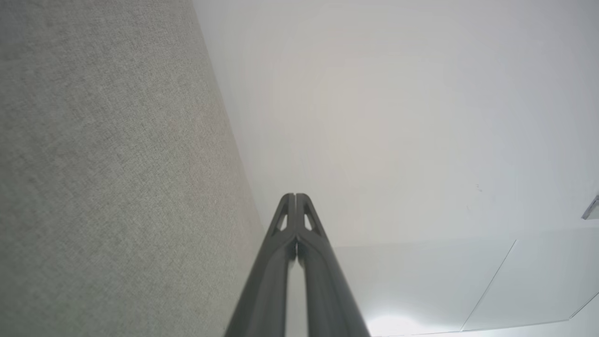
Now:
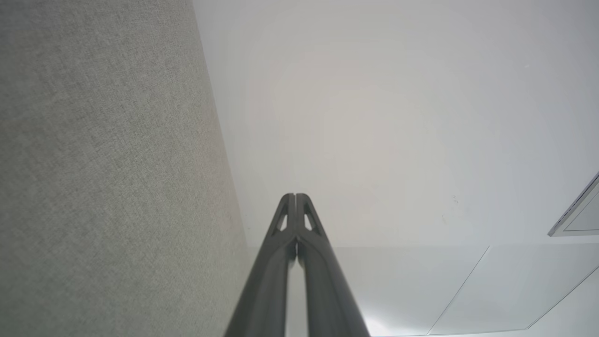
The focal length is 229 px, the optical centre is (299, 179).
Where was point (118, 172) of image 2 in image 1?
[143, 185]
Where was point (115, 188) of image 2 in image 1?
[142, 200]
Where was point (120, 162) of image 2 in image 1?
[145, 176]
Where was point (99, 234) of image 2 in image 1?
[130, 243]
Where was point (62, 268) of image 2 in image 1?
[100, 275]
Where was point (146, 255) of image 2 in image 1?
[173, 261]
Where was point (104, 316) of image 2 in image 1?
[139, 318]
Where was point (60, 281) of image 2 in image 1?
[99, 287]
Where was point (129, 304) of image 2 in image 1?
[161, 306]
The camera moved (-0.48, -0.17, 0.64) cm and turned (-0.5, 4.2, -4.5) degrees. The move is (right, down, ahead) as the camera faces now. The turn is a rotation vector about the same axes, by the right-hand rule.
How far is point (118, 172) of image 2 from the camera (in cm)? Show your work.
Match in image 1: (143, 185)
Lens distortion: small
Corrected for the turn = (143, 185) rotated by (0.5, -4.2, 4.5) degrees = (117, 170)
Parallax in y = 170 − 172 = -2 px, too small to triangulate
Estimated depth ≈ 15.9 cm
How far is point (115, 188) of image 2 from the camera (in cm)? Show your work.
Match in image 1: (142, 200)
Lens distortion: small
Corrected for the turn = (142, 200) rotated by (0.5, -4.2, 4.5) degrees = (115, 185)
Parallax in y = 185 − 188 = -3 px, too small to triangulate
Estimated depth ≈ 15.6 cm
